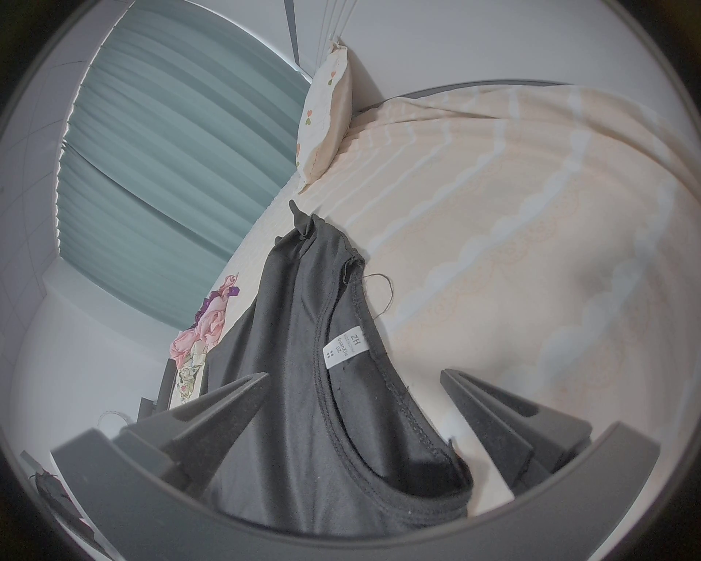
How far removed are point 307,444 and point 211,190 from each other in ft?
5.826

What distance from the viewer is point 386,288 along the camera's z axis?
14.8 cm

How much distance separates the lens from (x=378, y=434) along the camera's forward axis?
90 mm

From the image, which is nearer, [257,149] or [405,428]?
[405,428]

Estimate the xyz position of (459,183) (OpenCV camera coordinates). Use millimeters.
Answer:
(102, -91, 149)

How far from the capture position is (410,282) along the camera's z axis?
13.5 centimetres

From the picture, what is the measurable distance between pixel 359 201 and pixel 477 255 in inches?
7.50

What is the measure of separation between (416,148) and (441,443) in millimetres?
316

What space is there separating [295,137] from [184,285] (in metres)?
1.930

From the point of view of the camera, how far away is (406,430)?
0.083m

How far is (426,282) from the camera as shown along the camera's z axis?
0.126m

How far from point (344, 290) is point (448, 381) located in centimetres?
11.5

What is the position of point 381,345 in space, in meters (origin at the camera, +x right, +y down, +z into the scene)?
(0.021, 0.043, 0.121)

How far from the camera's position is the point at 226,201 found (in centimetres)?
133.2

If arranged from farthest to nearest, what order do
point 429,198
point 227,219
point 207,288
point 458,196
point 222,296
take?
point 207,288 > point 227,219 > point 222,296 > point 429,198 > point 458,196

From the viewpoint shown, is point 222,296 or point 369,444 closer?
point 369,444

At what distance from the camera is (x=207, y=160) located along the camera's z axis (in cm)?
107.2

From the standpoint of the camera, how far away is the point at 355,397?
11.3 cm

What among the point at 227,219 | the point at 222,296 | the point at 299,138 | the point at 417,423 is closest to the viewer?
the point at 417,423

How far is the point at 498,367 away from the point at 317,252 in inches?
7.98

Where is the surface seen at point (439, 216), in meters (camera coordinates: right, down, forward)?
(0.076, -0.055, 0.147)

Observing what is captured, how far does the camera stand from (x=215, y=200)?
50.88 inches

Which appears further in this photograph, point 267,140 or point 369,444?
point 267,140
